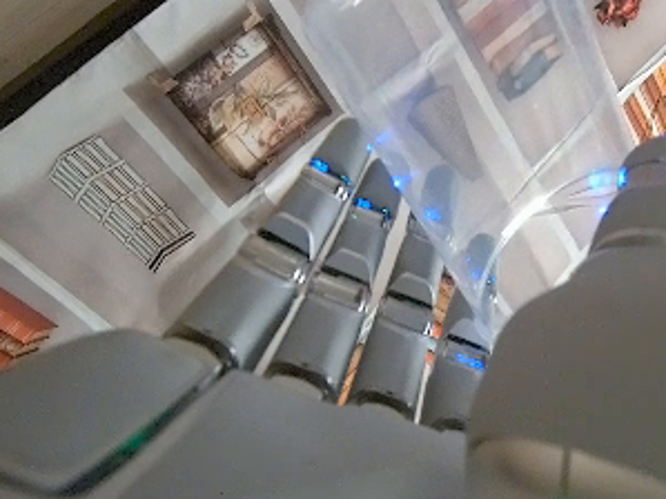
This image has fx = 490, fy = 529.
### How much distance separates the camera from the spot at pixel (27,199)? Round it.
61 centimeters

### Which is the far one, the spot at pixel (45,14) or the spot at pixel (288,56)?
the spot at pixel (288,56)

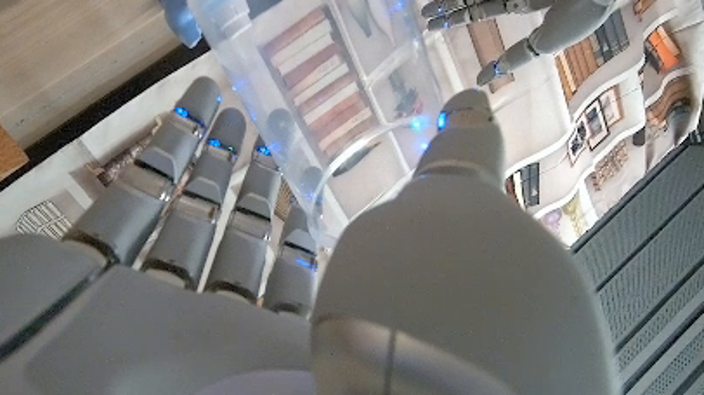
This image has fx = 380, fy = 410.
### How much distance separates the camera from the spot at pixel (696,376)? Round it.
139 centimeters

### Which is the far one, the spot at pixel (621,236) or the spot at pixel (609,92)?
the spot at pixel (621,236)

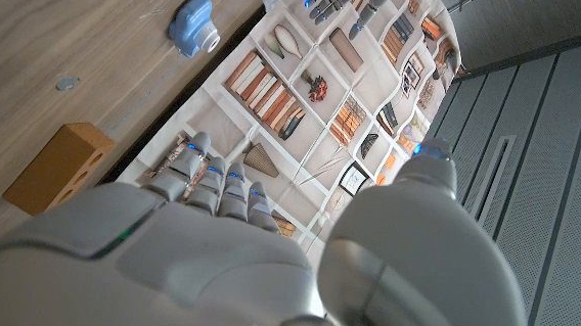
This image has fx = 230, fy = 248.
### How much distance separates the camera from the spot at pixel (312,74)? Round it.
80 centimeters

### Which is the far one, the spot at pixel (279,49) or the spot at pixel (534,30)?
the spot at pixel (534,30)

